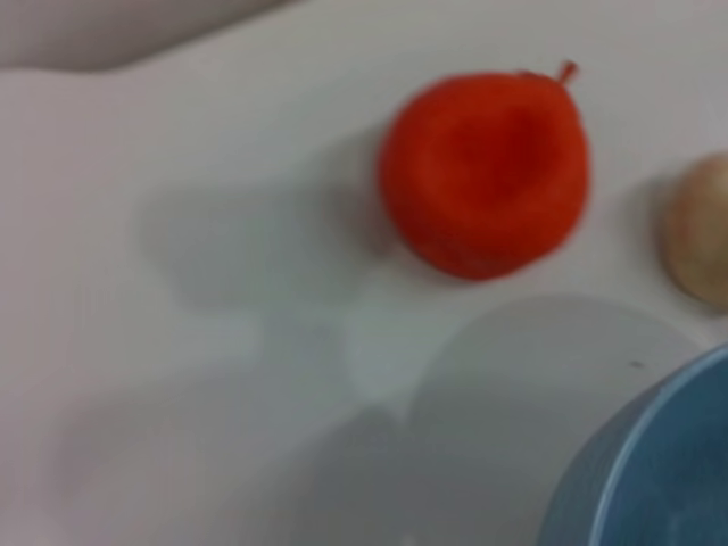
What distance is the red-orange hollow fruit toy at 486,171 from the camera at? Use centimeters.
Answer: ~25.5 cm
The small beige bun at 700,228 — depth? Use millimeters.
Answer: ~278 mm
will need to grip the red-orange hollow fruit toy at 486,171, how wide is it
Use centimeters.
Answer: ~7.8 cm
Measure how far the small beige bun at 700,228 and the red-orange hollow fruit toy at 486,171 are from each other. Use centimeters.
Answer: ~9.4 cm
